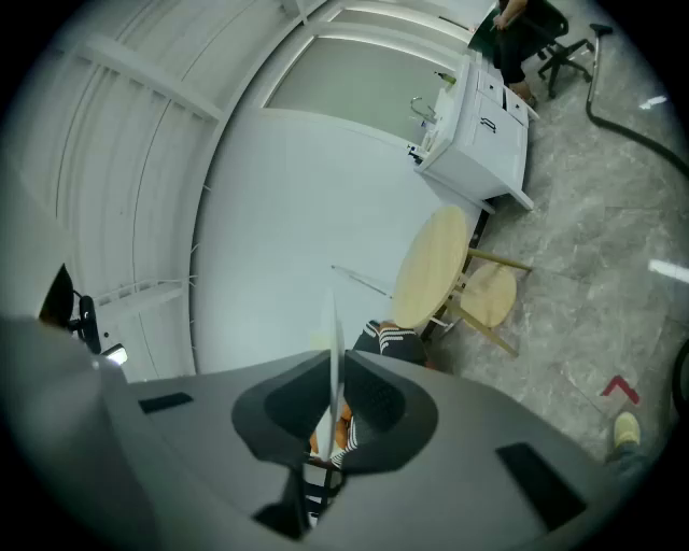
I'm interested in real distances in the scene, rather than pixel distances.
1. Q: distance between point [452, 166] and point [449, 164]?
2.8 cm
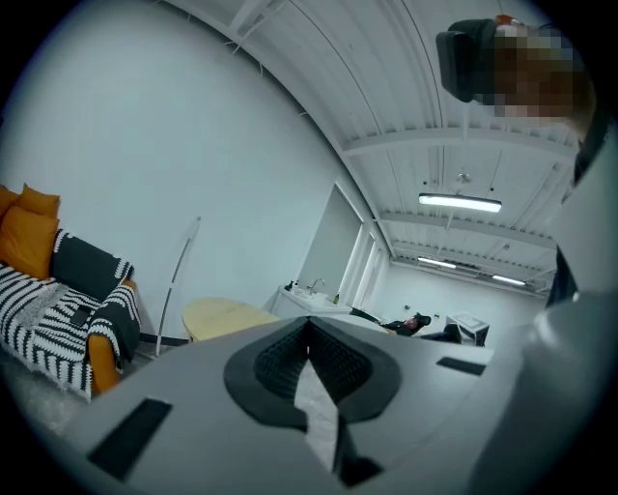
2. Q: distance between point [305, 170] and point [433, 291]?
511.4 cm
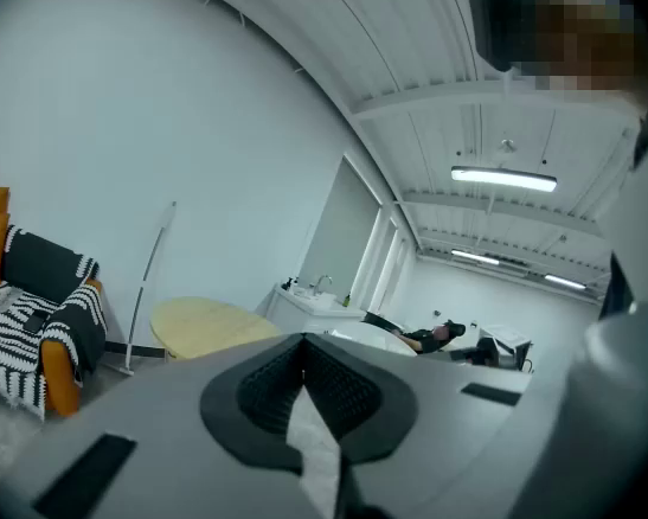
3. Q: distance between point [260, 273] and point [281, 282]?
25.3 cm
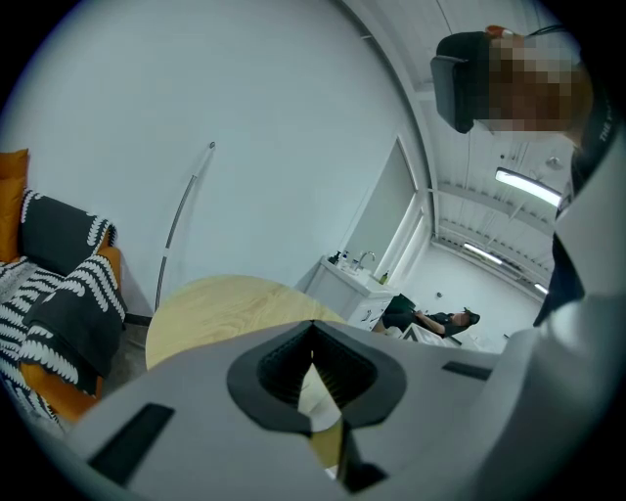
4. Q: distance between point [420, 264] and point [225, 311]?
516.6 cm
